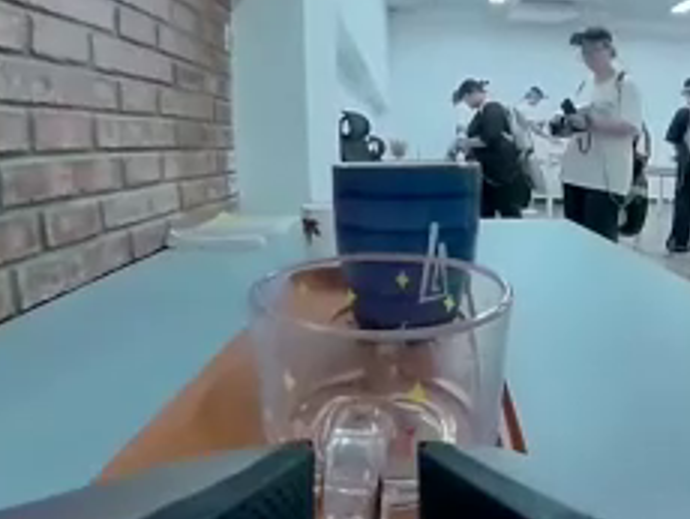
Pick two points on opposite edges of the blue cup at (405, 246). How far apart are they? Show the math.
True span ~ 6.4 cm
Opposite edges: (337, 246), (475, 246)
Apparent span = 475 - 337 = 138 px
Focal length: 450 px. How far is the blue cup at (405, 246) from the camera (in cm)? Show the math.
Distance = focal length * true span / apparent span = 450 * 6.4 / 138 = 20.9 cm
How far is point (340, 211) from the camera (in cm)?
20.9
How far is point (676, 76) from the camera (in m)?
4.339
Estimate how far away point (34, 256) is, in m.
0.460
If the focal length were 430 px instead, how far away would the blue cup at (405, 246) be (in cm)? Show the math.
Distance = focal length * true span / apparent span = 430 * 6.4 / 138 = 19.9 cm
